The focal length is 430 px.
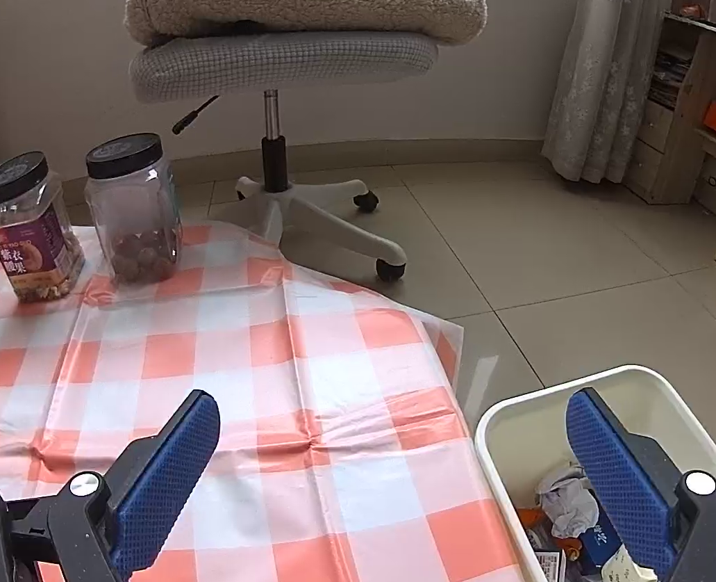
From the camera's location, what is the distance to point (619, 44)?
3.208ft

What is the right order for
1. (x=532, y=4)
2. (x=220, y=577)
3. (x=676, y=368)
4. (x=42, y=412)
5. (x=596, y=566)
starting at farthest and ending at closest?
(x=532, y=4), (x=676, y=368), (x=596, y=566), (x=42, y=412), (x=220, y=577)

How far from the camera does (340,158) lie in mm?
1360

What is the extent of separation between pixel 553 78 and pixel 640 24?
0.418m

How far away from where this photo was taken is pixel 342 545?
0.253 metres

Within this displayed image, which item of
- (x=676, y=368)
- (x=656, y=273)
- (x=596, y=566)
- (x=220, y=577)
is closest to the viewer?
(x=220, y=577)

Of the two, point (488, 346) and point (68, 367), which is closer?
point (68, 367)

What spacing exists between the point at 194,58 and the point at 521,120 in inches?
50.63

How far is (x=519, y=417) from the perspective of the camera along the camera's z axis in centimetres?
35.1

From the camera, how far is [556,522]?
0.409 m

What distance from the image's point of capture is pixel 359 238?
0.856m

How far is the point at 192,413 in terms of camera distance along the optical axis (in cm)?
9.8

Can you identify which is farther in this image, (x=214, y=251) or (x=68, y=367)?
(x=214, y=251)

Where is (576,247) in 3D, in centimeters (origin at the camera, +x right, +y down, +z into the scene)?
(57.7, -11.2, 103.2)

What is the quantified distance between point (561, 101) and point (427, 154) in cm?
50.3

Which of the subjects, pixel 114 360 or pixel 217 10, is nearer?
pixel 114 360

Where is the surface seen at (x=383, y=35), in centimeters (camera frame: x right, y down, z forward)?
(2.9, -36.2, 53.1)

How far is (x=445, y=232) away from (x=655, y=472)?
1.038 m

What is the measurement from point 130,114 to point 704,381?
164.8 cm

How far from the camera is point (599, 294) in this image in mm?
883

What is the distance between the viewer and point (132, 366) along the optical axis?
1.219 ft

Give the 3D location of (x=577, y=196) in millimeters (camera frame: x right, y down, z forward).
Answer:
(733, -316, 1281)

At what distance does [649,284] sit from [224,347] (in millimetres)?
1009
